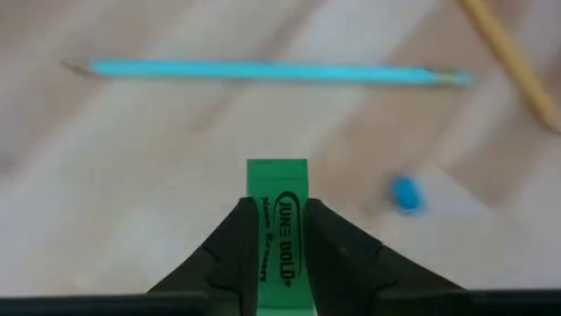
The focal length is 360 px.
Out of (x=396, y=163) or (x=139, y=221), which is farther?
(x=396, y=163)

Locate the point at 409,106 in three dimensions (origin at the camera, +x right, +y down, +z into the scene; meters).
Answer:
(0.063, -0.025, 0.182)

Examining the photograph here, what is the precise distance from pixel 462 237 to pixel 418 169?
35 millimetres

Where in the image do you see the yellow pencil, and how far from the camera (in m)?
(495, 36), 0.199 m

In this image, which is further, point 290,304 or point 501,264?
point 501,264

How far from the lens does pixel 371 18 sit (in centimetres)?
19.1

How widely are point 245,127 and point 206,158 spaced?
0.89 inches

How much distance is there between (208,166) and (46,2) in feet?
0.37

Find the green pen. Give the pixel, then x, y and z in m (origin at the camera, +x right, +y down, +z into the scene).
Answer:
(267, 69), at (-0.007, -0.042, 0.173)

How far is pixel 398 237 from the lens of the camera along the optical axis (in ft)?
0.54

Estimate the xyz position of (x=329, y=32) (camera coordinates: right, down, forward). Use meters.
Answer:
(0.024, -0.063, 0.185)

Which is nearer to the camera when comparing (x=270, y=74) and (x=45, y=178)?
(x=45, y=178)

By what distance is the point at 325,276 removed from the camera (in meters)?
0.09

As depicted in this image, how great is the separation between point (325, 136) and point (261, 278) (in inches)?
3.42

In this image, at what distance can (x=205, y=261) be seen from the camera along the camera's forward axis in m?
0.07

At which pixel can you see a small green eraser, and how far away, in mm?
(278,192), 106 mm

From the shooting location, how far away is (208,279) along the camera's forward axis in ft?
0.20

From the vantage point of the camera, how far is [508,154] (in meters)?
0.18

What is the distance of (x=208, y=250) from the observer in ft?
0.23

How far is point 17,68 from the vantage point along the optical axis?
0.15 metres
